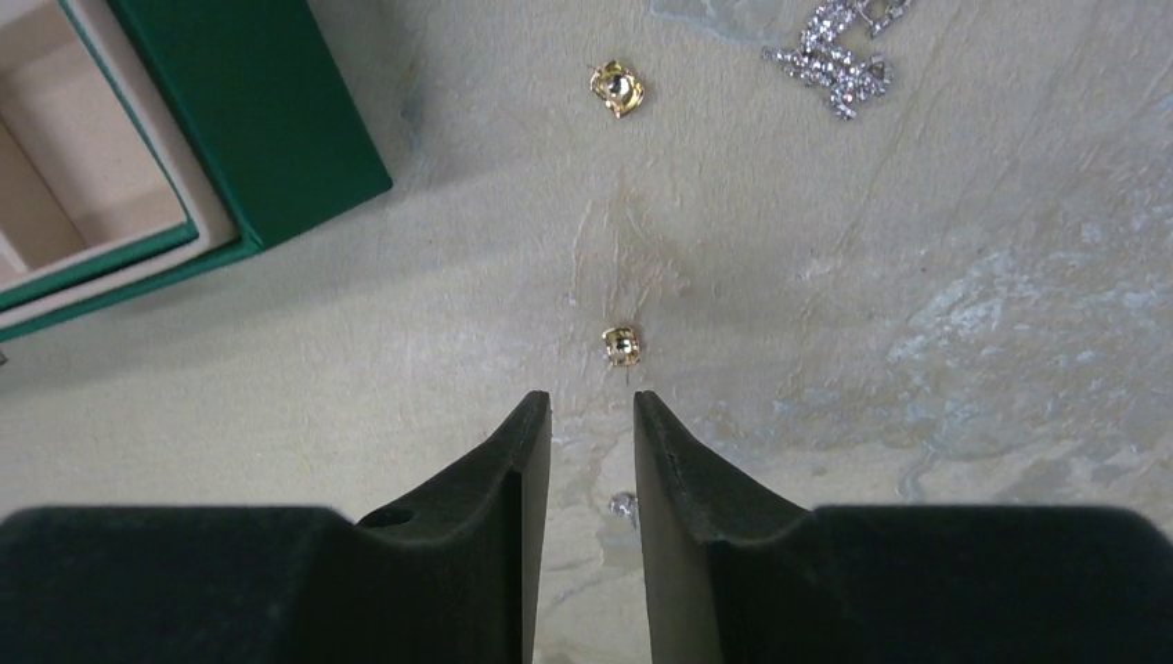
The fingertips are 3.2 cm off the work surface.
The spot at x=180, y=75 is 5.3 cm above the work surface.
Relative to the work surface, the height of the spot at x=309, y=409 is 0.0 cm.
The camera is 15.9 cm above the work surface.
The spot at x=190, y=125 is 5.8 cm above the work surface.
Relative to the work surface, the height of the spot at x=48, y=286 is 5.9 cm.
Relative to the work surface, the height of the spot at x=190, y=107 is 5.7 cm.
